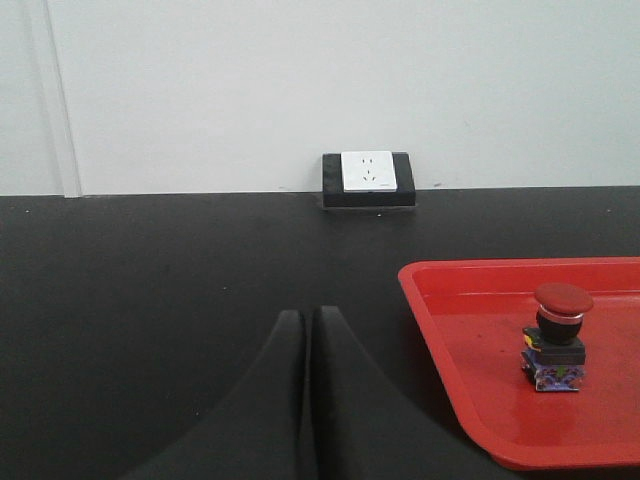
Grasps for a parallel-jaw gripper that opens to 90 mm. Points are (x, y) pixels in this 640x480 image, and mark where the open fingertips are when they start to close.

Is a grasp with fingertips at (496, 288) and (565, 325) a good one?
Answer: No

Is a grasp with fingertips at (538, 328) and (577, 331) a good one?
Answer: No

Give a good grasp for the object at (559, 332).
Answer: [[518, 326], [597, 334]]

